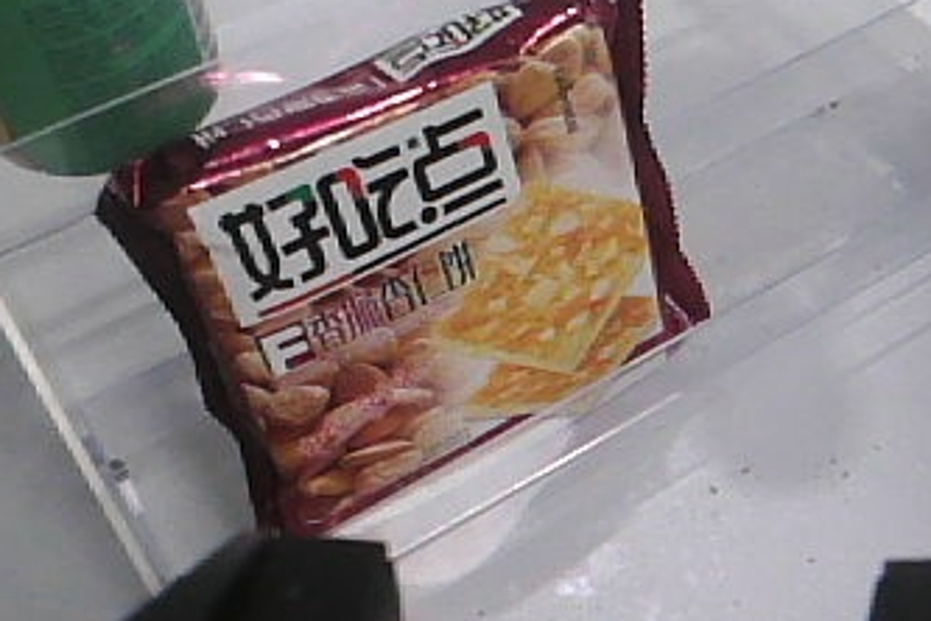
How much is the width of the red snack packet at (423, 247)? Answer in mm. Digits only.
134
